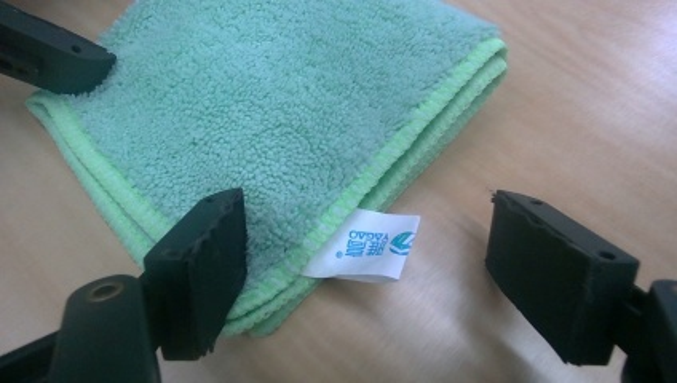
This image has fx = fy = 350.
<question>What's the depth of the white tag at pixel (363, 244) in this frame?</question>
<answer>8.6 centimeters</answer>
<question>Which one is more in the foreground, the surface at (379, 294) or the surface at (634, 96)?</question>
<answer>the surface at (379, 294)</answer>
<question>Depth reading at the surface at (663, 259)?</question>
<answer>10.1 centimeters</answer>
<question>Would the surface at (324, 24) be more than 20 centimeters from the camera in this shot?</question>
<answer>no</answer>
<question>Out of the surface at (478, 134) and the surface at (409, 169), which is closer in?</question>
<answer>the surface at (409, 169)</answer>
